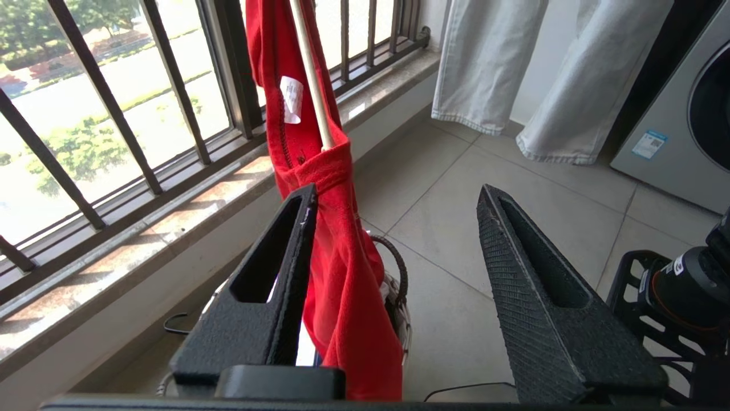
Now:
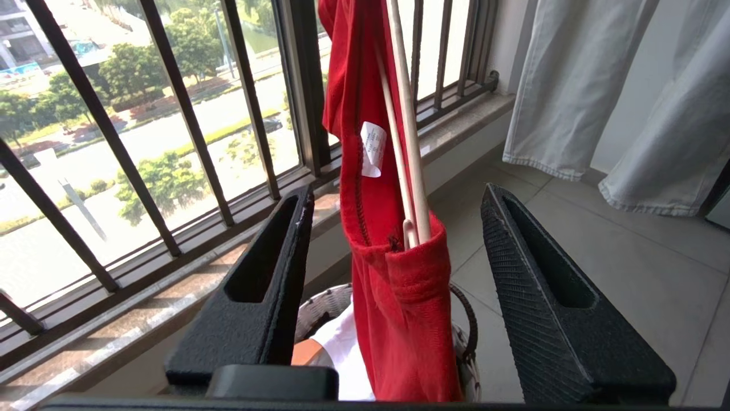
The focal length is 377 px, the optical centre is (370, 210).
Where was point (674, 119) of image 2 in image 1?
[576, 75]
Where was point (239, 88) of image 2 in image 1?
[155, 44]
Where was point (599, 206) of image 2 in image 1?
[521, 158]
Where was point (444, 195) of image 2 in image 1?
[380, 155]
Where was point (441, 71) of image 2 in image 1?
[372, 26]
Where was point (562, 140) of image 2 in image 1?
[484, 97]
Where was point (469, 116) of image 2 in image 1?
[401, 74]
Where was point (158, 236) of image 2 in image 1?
[77, 209]
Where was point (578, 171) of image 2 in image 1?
[498, 126]
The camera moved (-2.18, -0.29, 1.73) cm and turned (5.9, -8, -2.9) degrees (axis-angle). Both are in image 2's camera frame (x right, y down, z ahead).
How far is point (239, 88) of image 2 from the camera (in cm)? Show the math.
In image 1: (155, 44)
Lens distortion: small
Without the rotation = (155, 44) rotated by (-5.9, 8, 2.9) degrees = (233, 89)
Disparity in x = 233 − 239 = -6 px, too small to triangulate
Depth by eye ≈ 64.1 cm
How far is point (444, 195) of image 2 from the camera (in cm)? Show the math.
In image 1: (380, 155)
Lens distortion: small
Without the rotation = (380, 155) rotated by (-5.9, 8, 2.9) degrees = (435, 196)
Disparity in x = 435 − 444 = -9 px, too small to triangulate
Depth by eye ≈ 113.5 cm
